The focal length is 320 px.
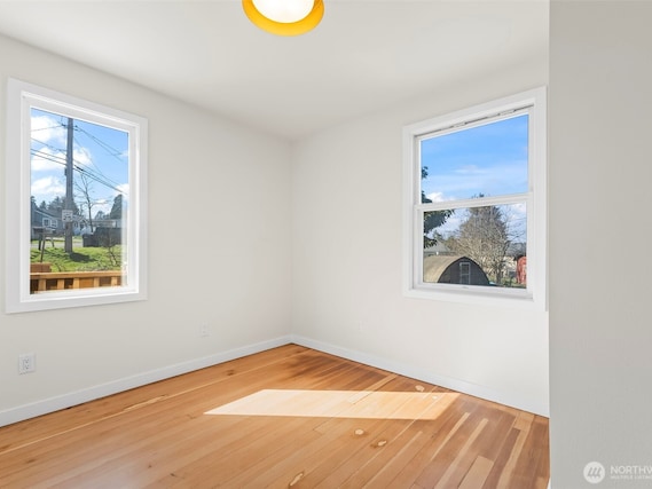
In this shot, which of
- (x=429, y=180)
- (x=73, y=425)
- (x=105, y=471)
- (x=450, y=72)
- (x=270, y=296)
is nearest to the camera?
(x=105, y=471)

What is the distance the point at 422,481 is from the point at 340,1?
2.63 metres

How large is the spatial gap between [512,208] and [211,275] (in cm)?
283

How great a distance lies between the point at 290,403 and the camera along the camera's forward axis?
2.50 m

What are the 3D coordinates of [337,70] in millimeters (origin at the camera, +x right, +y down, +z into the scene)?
(88, -1362, 2540)

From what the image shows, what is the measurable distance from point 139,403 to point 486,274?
296 cm

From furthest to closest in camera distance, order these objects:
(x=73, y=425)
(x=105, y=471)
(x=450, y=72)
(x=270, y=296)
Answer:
(x=270, y=296), (x=450, y=72), (x=73, y=425), (x=105, y=471)

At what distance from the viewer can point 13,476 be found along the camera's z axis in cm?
166

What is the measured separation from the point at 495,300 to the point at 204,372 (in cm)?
267

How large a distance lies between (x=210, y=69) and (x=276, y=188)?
1.66m

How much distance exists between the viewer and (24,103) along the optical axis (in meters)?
2.26

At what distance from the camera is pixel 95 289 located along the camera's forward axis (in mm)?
2675

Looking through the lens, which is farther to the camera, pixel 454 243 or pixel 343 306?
pixel 343 306

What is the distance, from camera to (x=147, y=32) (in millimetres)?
2081

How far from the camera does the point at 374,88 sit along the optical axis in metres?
2.83

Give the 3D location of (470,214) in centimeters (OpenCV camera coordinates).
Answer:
(126, -26, 285)

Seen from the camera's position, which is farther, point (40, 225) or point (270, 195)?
point (270, 195)

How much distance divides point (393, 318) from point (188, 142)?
8.66 feet

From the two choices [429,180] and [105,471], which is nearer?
[105,471]

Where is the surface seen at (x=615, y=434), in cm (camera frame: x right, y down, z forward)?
(69, 45, 79)

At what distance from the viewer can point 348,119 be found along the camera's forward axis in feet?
11.5

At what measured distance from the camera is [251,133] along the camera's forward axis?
3.72 metres

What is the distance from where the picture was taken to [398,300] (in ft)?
10.3
